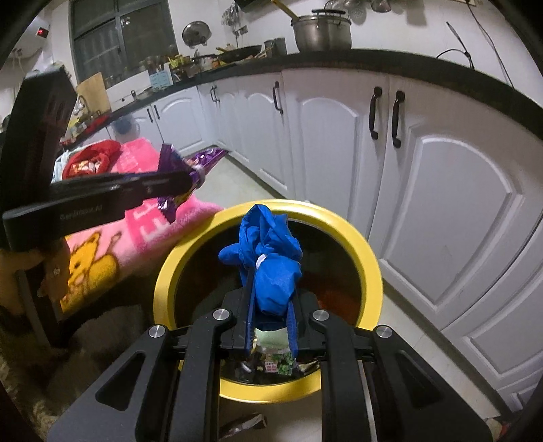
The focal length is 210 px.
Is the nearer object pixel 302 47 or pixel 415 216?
pixel 415 216

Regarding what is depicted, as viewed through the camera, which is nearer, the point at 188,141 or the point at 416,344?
the point at 416,344

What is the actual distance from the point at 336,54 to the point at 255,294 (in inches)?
19.98

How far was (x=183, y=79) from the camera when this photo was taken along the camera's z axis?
160.3cm

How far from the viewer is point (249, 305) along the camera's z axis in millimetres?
86

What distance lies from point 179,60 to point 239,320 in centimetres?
236.9

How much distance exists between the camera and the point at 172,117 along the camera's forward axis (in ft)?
4.704

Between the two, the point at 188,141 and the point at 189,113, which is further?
the point at 188,141

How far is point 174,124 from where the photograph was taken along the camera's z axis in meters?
1.477

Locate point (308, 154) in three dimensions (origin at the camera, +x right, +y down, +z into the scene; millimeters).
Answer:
(134, -238, 686)

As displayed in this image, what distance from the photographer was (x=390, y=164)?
0.411 meters

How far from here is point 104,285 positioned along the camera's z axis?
219mm

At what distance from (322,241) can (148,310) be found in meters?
0.282

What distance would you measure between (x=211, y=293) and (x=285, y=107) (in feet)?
2.081

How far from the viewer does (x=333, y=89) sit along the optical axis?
437mm

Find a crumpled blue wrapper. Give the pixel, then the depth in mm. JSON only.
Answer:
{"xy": [268, 258], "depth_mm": 110}

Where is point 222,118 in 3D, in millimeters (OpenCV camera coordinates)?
(-324, -714, 1275)

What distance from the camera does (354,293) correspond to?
9.31 inches
